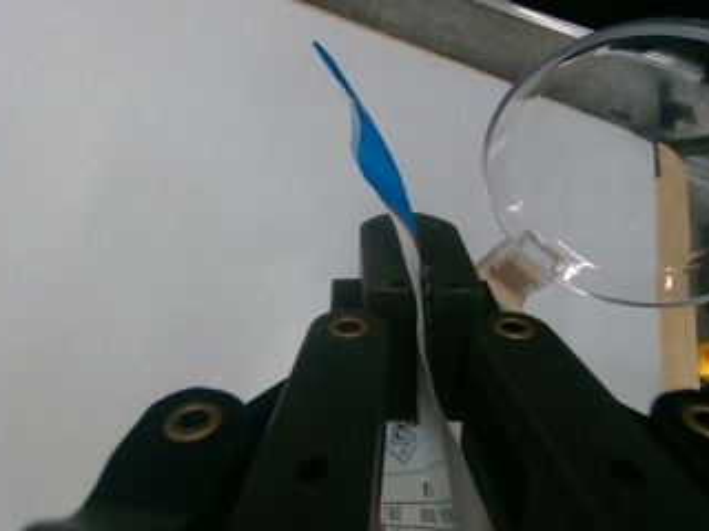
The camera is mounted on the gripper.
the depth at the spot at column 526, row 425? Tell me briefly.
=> The spot at column 526, row 425 appears at a camera distance of 0.060 metres.
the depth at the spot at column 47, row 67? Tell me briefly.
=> The spot at column 47, row 67 appears at a camera distance of 0.270 metres.
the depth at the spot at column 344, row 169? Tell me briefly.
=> The spot at column 344, row 169 appears at a camera distance of 0.285 metres.
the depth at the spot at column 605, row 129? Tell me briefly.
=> The spot at column 605, row 129 appears at a camera distance of 0.345 metres.
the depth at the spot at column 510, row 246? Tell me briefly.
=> The spot at column 510, row 246 appears at a camera distance of 0.160 metres.
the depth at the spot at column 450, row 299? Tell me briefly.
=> The spot at column 450, row 299 appears at a camera distance of 0.091 metres.
